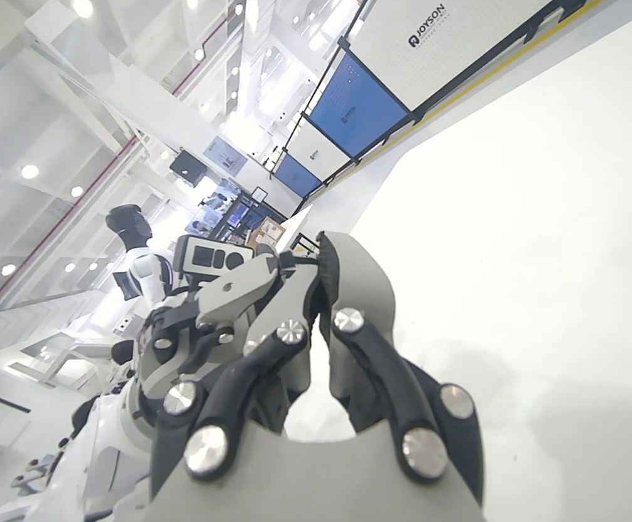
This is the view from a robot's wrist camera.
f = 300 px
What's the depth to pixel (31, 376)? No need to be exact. 21 ft
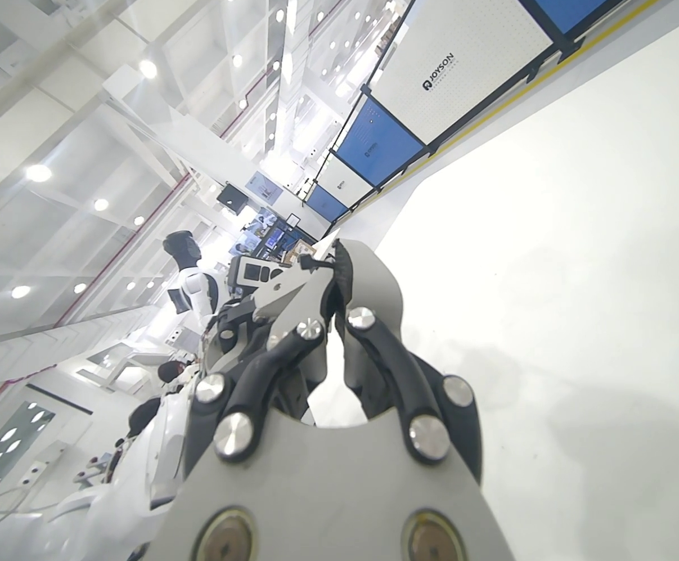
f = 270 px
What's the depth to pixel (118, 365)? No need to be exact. 22 ft
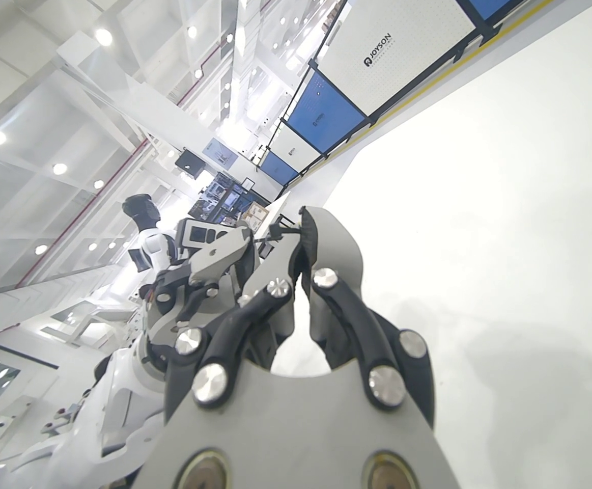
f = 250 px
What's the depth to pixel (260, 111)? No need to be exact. 22 ft
